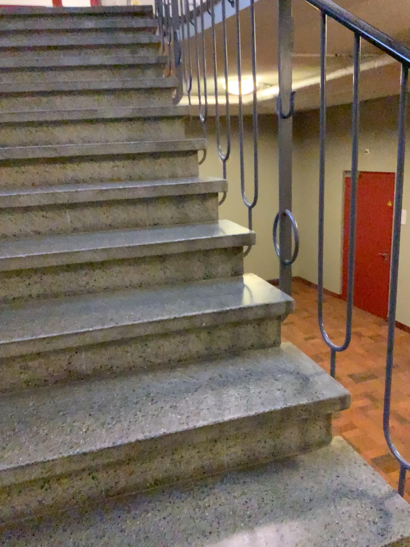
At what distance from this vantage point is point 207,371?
1.35m

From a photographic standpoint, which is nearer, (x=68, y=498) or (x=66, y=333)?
(x=68, y=498)

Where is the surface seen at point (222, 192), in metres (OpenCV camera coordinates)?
(0.08, -0.32, 1.93)

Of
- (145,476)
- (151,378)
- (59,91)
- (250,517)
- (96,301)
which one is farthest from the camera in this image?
(59,91)

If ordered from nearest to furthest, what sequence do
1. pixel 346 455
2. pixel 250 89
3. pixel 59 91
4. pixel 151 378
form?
1. pixel 346 455
2. pixel 151 378
3. pixel 250 89
4. pixel 59 91

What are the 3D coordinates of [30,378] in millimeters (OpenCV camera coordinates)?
(-491, 312, 1285)

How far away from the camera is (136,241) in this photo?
166 centimetres

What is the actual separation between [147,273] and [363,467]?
0.90m

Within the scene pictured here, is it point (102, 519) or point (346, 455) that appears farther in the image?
point (346, 455)

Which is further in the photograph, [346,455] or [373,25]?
[373,25]

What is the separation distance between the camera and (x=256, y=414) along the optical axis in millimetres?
1125

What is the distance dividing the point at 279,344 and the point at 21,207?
3.56ft

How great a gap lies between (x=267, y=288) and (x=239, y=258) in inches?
8.5

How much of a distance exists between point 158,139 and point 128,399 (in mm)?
1378

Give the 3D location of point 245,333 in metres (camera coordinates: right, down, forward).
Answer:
(0.13, 0.21, 1.42)

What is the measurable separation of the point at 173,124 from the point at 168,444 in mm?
1703

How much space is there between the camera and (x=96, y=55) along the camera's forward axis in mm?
2881

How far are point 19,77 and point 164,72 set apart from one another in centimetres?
85

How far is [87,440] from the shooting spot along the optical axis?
3.40 feet

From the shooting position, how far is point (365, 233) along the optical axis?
112cm

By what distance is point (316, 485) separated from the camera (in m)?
1.10

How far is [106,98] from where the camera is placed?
8.22 feet

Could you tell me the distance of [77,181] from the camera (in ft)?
6.66
